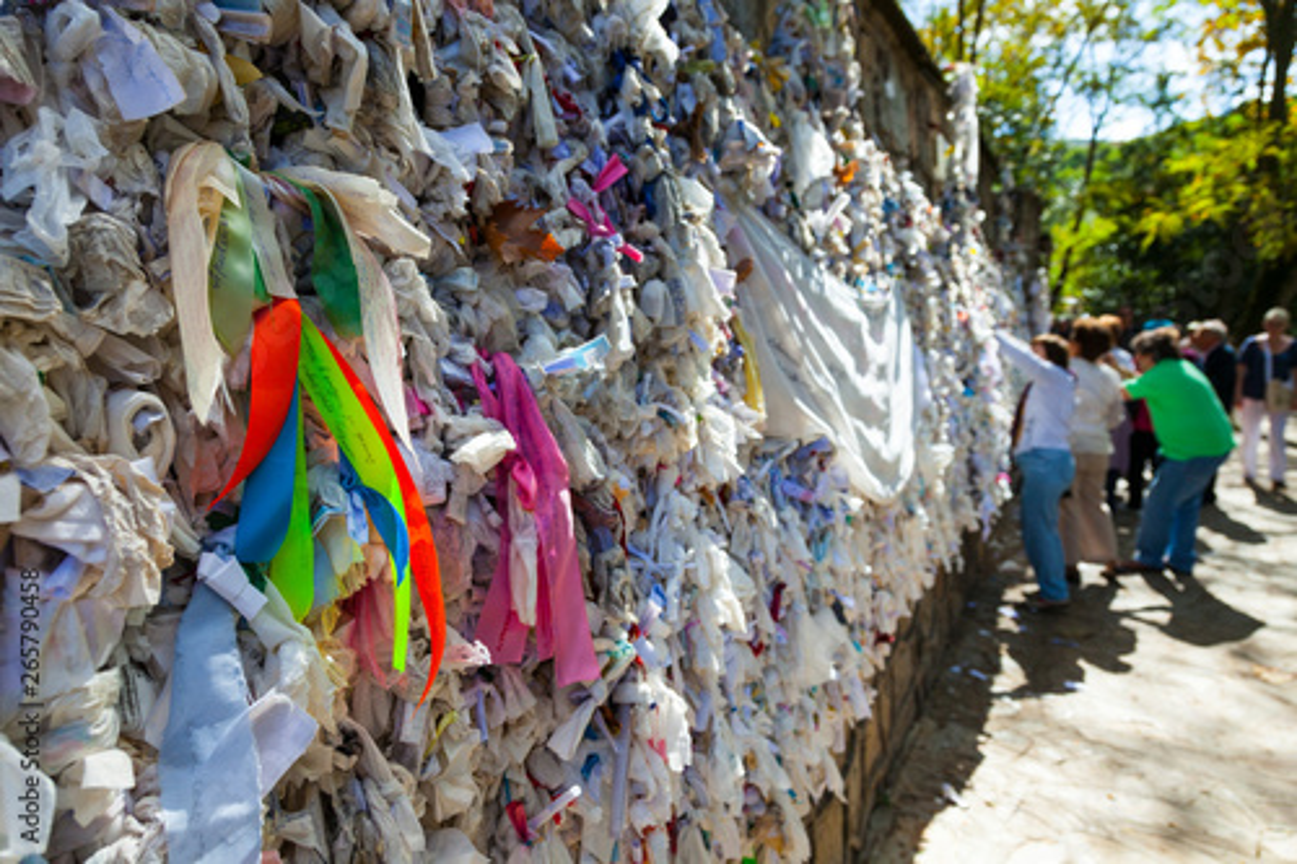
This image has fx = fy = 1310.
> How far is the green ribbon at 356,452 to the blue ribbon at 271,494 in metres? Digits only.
0.10
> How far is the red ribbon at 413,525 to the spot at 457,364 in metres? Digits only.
0.26
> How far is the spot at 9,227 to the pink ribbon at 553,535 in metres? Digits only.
0.74
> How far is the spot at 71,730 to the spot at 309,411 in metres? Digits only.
0.38
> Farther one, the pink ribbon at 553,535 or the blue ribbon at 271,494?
pink ribbon
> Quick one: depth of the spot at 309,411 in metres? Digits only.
1.31
